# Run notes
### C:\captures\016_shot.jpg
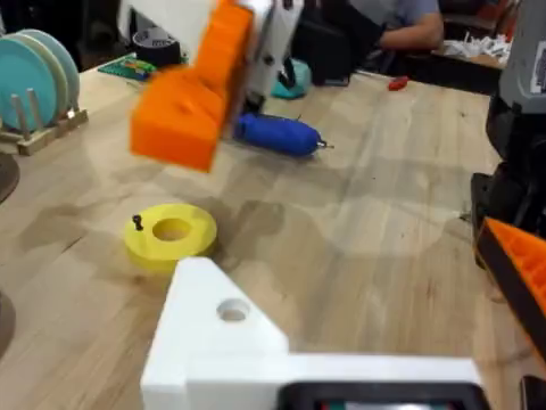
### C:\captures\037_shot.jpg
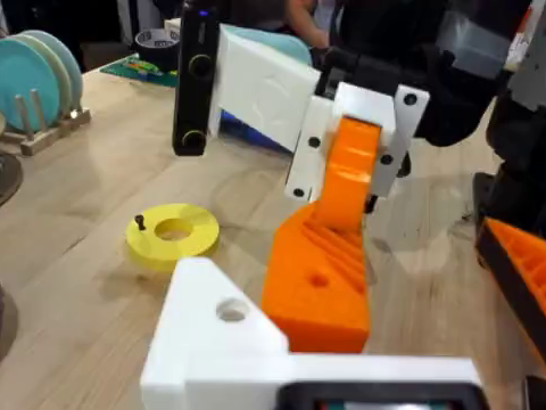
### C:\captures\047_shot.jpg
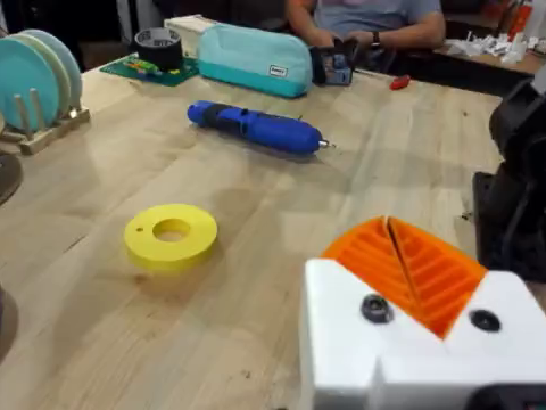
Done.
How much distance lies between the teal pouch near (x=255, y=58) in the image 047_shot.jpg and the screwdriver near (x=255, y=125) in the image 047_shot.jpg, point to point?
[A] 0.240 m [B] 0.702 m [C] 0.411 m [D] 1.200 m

A

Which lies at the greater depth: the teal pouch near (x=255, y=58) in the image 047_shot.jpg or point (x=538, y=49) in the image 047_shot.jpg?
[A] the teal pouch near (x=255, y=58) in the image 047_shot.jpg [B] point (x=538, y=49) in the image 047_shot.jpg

B

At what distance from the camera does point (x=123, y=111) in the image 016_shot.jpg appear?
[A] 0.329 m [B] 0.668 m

B

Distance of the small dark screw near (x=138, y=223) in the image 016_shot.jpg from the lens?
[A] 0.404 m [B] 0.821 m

A

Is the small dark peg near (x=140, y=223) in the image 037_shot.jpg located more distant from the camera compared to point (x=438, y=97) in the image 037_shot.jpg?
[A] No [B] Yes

B

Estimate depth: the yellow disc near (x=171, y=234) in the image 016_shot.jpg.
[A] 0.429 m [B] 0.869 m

A

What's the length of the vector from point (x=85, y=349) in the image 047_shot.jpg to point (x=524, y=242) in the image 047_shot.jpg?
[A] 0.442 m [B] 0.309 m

A

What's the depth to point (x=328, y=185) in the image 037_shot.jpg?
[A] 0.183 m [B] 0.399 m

A

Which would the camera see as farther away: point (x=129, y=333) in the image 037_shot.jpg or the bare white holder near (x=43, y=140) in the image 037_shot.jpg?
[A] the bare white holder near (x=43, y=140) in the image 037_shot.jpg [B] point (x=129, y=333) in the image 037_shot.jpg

A

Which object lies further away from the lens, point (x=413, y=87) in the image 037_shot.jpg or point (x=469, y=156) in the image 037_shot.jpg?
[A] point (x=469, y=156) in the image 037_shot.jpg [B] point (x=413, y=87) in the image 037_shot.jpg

A

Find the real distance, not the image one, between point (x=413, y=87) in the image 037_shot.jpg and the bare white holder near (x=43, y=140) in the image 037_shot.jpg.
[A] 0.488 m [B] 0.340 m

A

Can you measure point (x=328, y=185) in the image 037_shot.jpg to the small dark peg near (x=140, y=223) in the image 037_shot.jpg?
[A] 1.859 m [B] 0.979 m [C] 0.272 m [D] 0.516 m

C

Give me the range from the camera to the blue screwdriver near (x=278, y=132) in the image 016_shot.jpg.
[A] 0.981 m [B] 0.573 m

B

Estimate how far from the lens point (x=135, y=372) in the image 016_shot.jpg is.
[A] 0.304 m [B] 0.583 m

A

